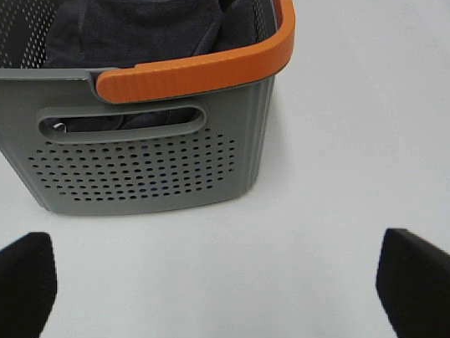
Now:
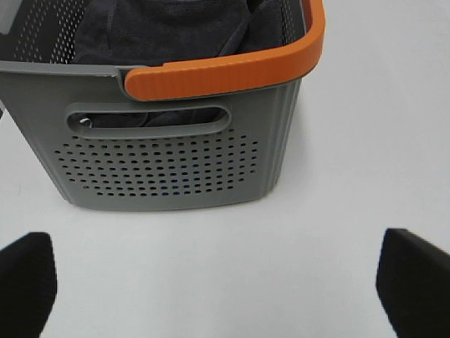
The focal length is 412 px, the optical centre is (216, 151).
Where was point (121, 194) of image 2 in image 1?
[99, 199]
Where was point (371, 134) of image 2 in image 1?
[347, 128]
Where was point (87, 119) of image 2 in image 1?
[61, 124]
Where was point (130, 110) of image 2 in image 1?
[104, 113]
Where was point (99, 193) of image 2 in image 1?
[77, 199]
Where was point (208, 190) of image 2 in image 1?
[188, 190]
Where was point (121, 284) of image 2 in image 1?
[103, 289]
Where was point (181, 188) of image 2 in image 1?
[160, 190]
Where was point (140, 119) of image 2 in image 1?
[115, 122]
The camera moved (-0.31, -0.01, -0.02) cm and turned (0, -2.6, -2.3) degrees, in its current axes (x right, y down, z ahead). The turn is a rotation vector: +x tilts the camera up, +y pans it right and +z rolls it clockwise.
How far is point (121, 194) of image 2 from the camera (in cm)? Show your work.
Same point in image 1: (99, 199)
Lens distortion: small
Without the rotation = (99, 199) rotated by (0, 2.6, 2.3) degrees = (117, 194)
Parallax in x = 117 − 121 = -4 px, too small to triangulate
Depth by eye ≈ 38.7 cm
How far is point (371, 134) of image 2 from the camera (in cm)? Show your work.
Same point in image 1: (347, 128)
Lens distortion: small
Without the rotation = (347, 128) rotated by (0, 2.6, 2.3) degrees = (369, 133)
Parallax in x = 369 − 371 = -2 px, too small to triangulate
Depth by eye ≈ 48.0 cm
